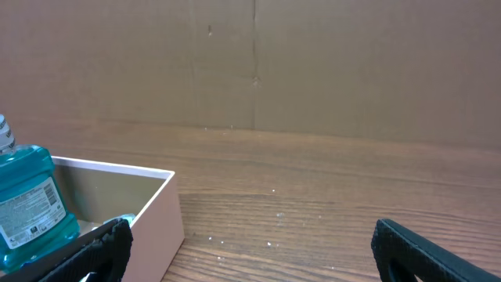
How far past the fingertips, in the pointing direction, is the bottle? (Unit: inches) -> 5.5 inches.
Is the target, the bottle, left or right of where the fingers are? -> Left.
